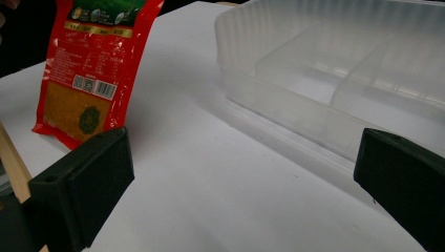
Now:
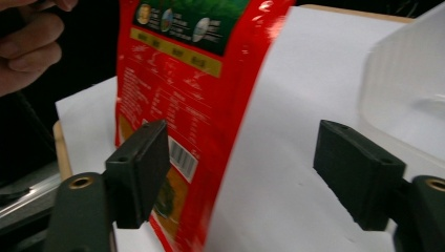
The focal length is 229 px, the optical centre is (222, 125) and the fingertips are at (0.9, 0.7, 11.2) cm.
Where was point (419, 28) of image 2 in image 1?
[249, 9]
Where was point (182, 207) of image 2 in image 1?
[105, 118]
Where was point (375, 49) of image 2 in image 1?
[219, 18]
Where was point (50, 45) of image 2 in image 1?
out of view
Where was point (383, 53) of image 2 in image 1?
[227, 21]
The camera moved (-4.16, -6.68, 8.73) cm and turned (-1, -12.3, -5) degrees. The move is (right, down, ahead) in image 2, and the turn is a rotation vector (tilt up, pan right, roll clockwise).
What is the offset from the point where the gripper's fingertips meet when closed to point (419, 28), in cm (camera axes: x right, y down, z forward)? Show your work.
Same point in image 1: (249, 9)
Lens distortion: small
With the camera's turn undone = (249, 9) rotated by (1, 12.3, 5) degrees = (313, 2)
Disparity in x = 313 − 419 = -106 px
Pixels from centre = 313 − 222 = 91 px
Depth = (focal length × move right − pixels from centre × move ahead) / disparity = (229 × (-4.16) − 91 × 8.73) / (-106) = (-952.64 − 794.43) / (-106) = -1747.07 / (-106) = 16.5 cm
Right of the camera = (x − centre x) × depth / focal length = (419 − 222) × 16.5 / 229 = 14.2 cm
Down from the camera = (y − centre y) × depth / focal length = (28 − 125) × 16.5 / 229 = -7.0 cm
From the fingertips = (right, down, depth) − fingertips = (14.2, -7.0, 16.5) − (0.9, 0.7, 11.2) = (13.3, -7.7, 5.3) cm
Would closing now pinch that exact spot? no
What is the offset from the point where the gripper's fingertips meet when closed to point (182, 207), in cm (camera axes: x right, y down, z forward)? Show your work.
Same point in image 1: (105, 118)
Lens distortion: small
With the camera's turn undone = (105, 118) rotated by (1, 12.3, 5) degrees = (163, 107)
Disparity in y = 107 − 207 = -100 px
Pixels from centre = 107 − 125 = -18 px
Depth = (focal length × move down − pixels from centre × move ahead) / disparity = (229 × (-6.68) − (-18) × 8.73) / (-100) = (-1529.72 − (-157.14)) / (-100) = -1372.58 / (-100) = 13.7 cm
Right of the camera = (x − centre x) × depth / focal length = (182 − 222) × 13.7 / 229 = -2.4 cm
Down from the camera = (y − centre y) × depth / focal length = (207 − 125) × 13.7 / 229 = 4.9 cm
From the fingertips = (right, down, depth) − fingertips = (-2.4, 4.9, 13.7) − (0.9, 0.7, 11.2) = (-3.3, 4.2, 2.5) cm
Would closing now pinch that exact spot? no
